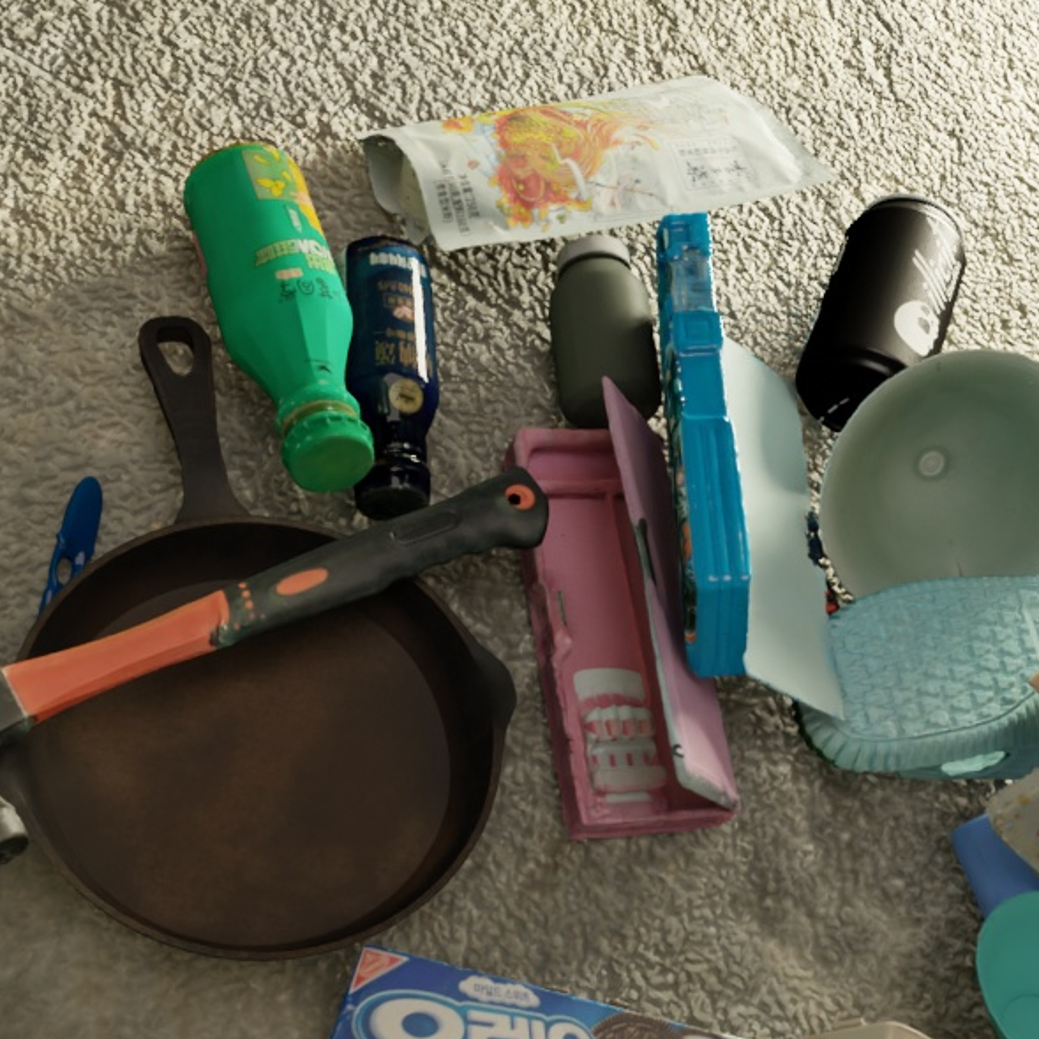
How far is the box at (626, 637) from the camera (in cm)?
85.0
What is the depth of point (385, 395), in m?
0.853
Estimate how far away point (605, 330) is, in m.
0.908
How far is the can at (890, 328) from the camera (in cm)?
100.1
